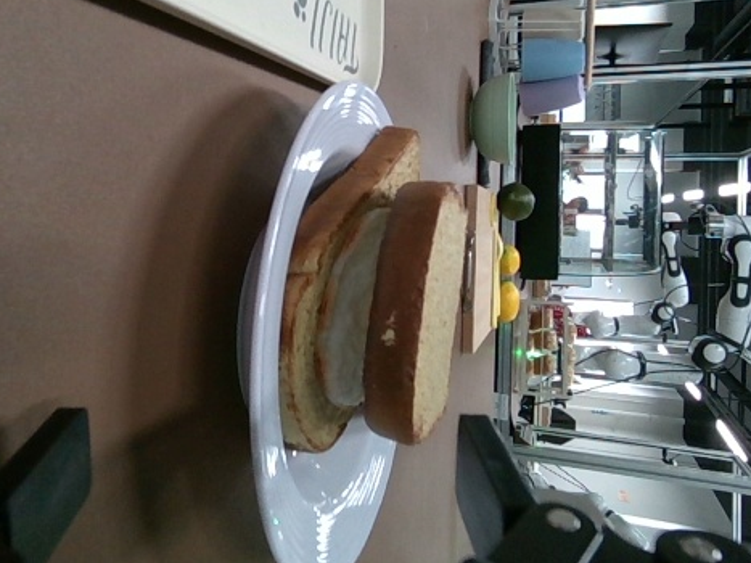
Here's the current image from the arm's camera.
how much left or right till im lined up with the slice at <417, 290>
(in centimeters) Use a full sentence.
Answer: In the left-right direction, the slice at <417, 290> is displaced from the claw by 4.7 cm right.
the move, not forward, that aims the claw at the plate at <320, 499> in centimeters? Use a full sentence.
Answer: Pointing the fingers straight at the plate at <320, 499> calls for a shift of 1.3 cm right and 6.8 cm down.
In the direction the gripper is pointing, how far off is the plate at <320, 499> in centimeters? Use a full sentence.
Answer: The forward offset of the plate at <320, 499> from the gripper's fingertips along the gripper's pointing direction is 9.4 cm.
Homework: given the wrist camera view, must the robot's hand move up or down to point directly at the slice at <417, 290>? Use a full sentence.
Answer: Judging by the wrist camera, the tool tip reaches alignment with the slice at <417, 290> by moving up.
Is the slice at <417, 290> still farther away than 8.2 cm along the line the tool tip is pointing?
Answer: no
